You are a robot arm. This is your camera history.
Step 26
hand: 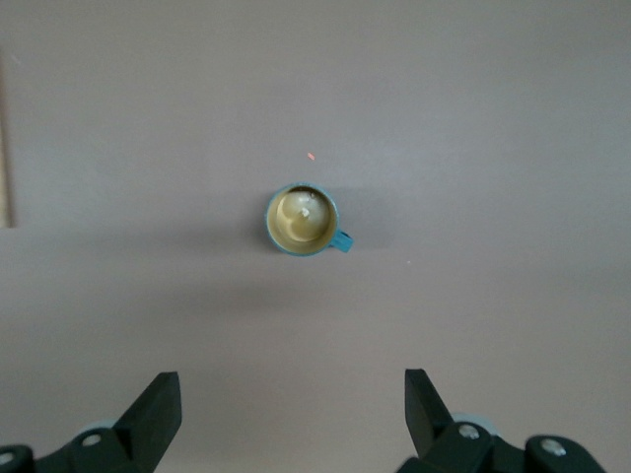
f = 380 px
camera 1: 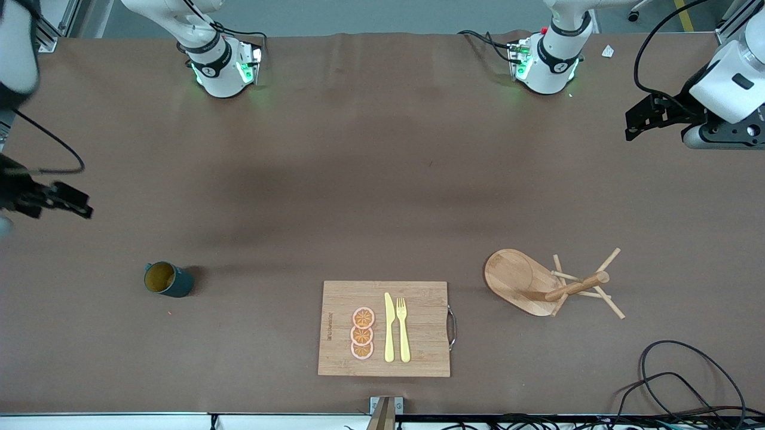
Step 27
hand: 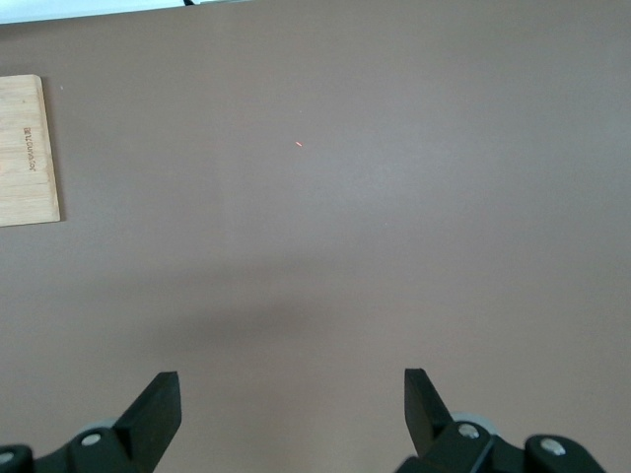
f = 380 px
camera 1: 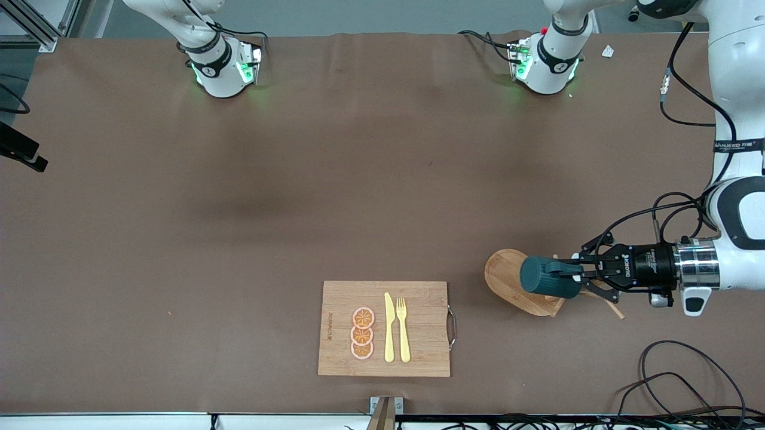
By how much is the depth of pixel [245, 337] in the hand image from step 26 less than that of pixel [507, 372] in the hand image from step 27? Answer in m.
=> 0.115 m
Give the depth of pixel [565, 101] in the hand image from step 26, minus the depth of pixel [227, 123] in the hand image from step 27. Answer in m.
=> -0.121 m
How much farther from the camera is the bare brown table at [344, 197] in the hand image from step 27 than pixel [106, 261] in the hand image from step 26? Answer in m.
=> 0.109 m
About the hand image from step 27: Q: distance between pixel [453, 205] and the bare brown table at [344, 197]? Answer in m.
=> About 0.180 m
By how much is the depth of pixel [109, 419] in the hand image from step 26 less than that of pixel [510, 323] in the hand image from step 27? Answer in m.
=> 0.100 m
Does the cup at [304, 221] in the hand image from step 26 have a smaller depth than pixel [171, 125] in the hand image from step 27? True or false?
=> True
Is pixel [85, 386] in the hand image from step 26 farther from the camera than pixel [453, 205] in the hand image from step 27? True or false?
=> False
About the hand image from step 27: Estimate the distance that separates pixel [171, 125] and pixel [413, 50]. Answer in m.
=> About 0.414 m
